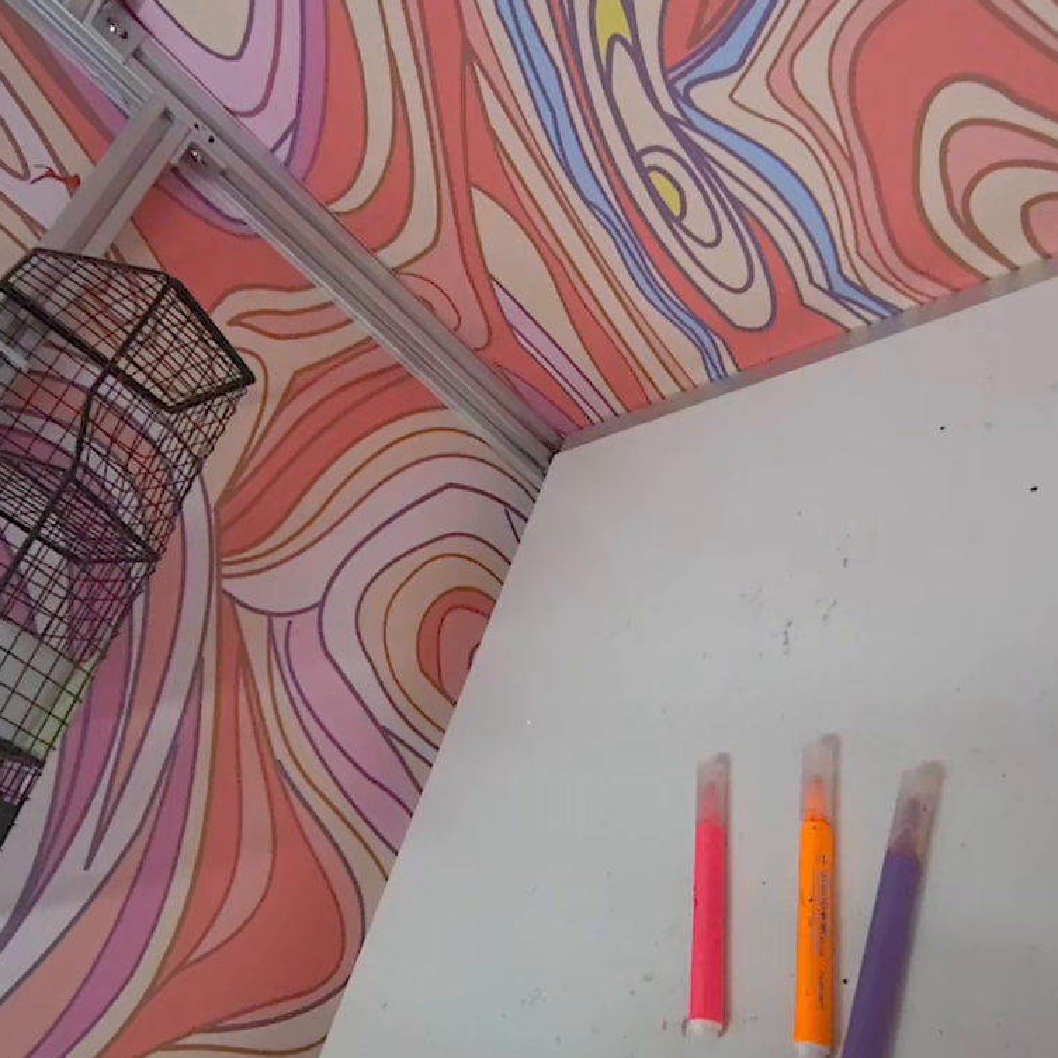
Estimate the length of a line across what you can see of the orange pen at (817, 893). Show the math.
Physical size ≈ 13.8 cm
Edge pixels: (814, 1057), (821, 738)
Size in the image = √((821 - 814)² + (1057 - 738)²) = 319 px
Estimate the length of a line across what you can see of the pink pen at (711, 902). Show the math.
Physical size ≈ 13.6 cm
Edge pixels: (705, 1034), (719, 755)
Size in the image = √((719 - 705)² + (1034 - 755)²) = 279 px
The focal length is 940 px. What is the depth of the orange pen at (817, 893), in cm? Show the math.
Distance from the camera = focal length · physical size / size in the image = 940 · 13.8 / 319 = 40.7 cm
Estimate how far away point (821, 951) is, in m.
0.41
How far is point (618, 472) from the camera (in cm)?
74.4
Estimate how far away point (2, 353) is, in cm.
57.4
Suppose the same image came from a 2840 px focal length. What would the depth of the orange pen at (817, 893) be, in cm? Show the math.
Distance from the camera = focal length · physical size / size in the image = 2840 · 13.8 / 319 = 122.9 cm
